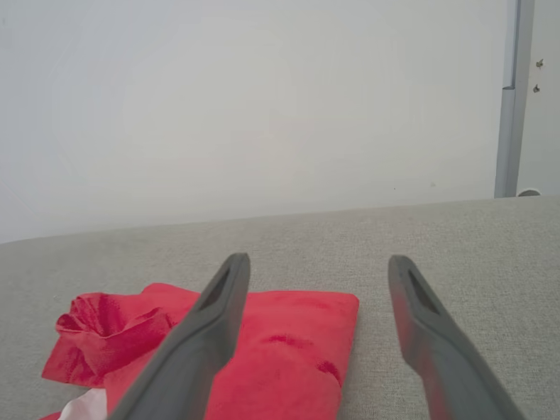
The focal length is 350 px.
So which is further, the point at column 172, row 366 or the garment at column 280, row 368?
[a] the garment at column 280, row 368 [b] the point at column 172, row 366
-> a
Of the point at column 198, row 345 and the point at column 30, row 172, is the latter farther from the camera?
[a] Yes [b] No
-> a
What's the z-distance of the point at column 201, row 206 from the camera?
[a] 384 millimeters [b] 1267 millimeters [c] 697 millimeters
-> c
Does the gap between the lens and the point at column 512, row 382 exceed 85 millimeters?
[a] Yes [b] No
-> a
How much farther off is the point at column 167, row 60 than the point at column 462, row 297?
[a] 301 millimeters [b] 166 millimeters
-> a
Q: distance between the point at column 30, row 172 and the garment at column 280, row 368?
[a] 236 millimeters [b] 1332 millimeters [c] 420 millimeters [d] 748 millimeters
-> d
